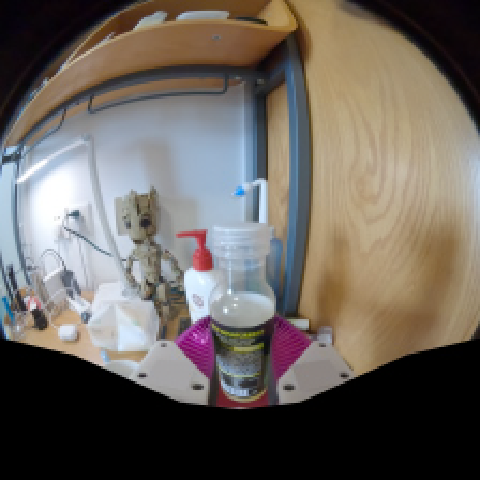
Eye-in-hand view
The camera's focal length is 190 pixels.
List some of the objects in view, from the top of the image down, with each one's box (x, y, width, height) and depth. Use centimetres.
1. clear wash bottle: [231, 178, 52, 120], 34.4 cm
2. white power outlet: [66, 204, 26, 30], 35.5 cm
3. white pump bottle: [176, 229, 43, 95], 23.0 cm
4. white tissue pack: [86, 283, 73, 68], 23.9 cm

